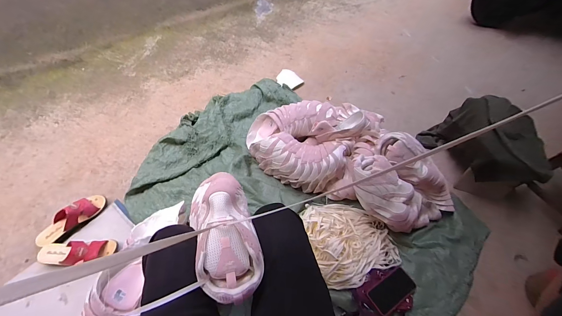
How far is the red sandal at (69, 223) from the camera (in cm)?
91.6
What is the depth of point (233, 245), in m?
0.482
